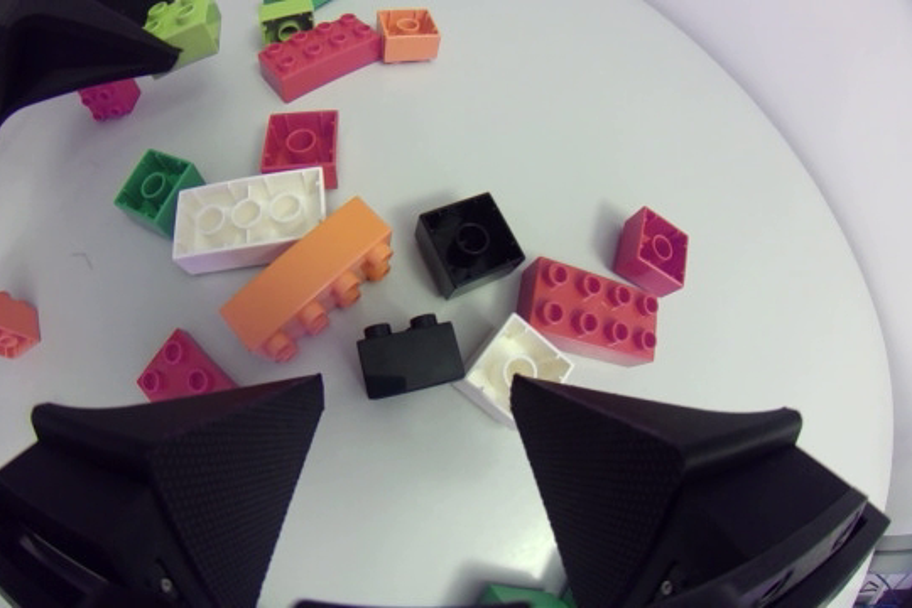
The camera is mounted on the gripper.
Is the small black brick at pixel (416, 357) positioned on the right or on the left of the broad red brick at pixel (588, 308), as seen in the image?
Left.

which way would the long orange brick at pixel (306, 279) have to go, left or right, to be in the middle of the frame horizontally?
Right.

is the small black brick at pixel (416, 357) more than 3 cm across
No.

